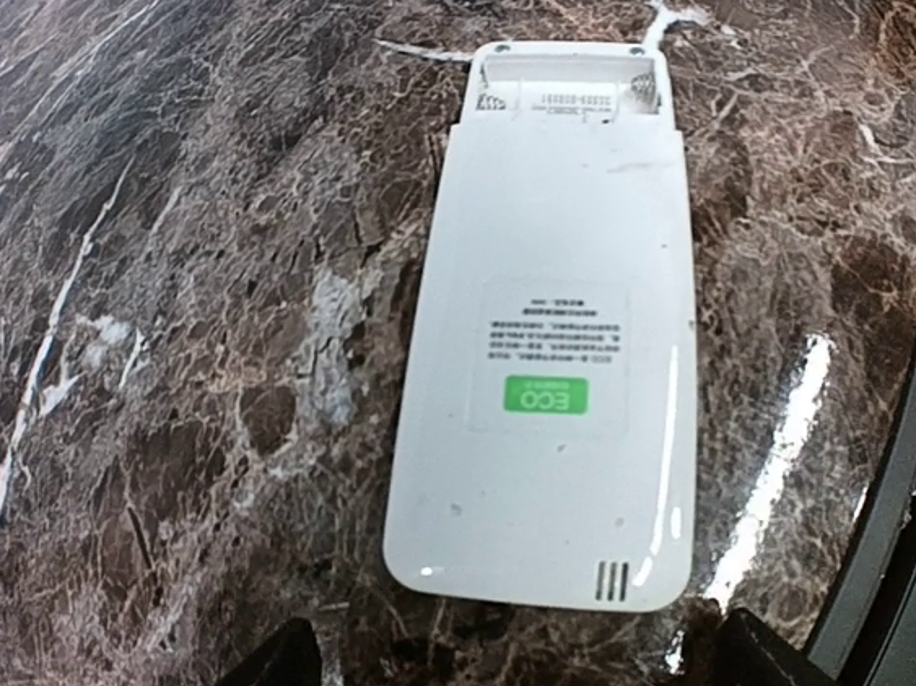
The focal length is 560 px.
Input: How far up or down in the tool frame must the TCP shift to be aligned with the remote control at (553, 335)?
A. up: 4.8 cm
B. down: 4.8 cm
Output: A.
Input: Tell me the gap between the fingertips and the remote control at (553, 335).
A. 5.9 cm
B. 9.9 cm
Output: A.
